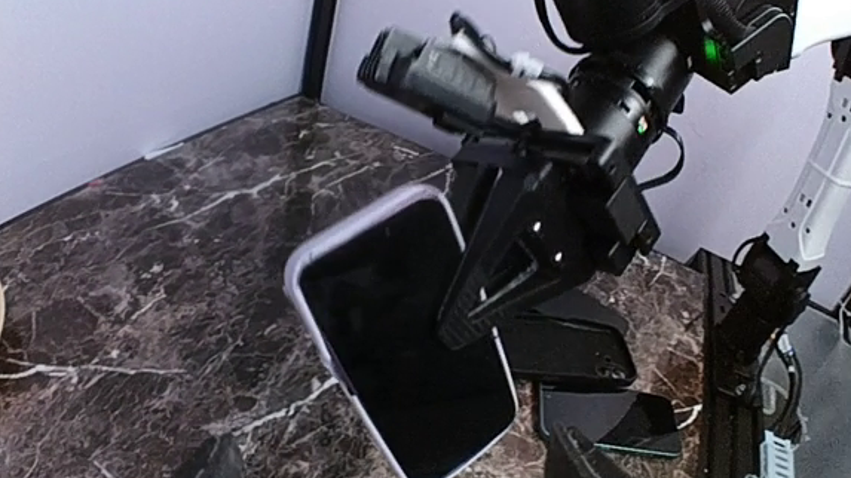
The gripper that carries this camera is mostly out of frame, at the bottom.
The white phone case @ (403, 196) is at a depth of 0.20 m.
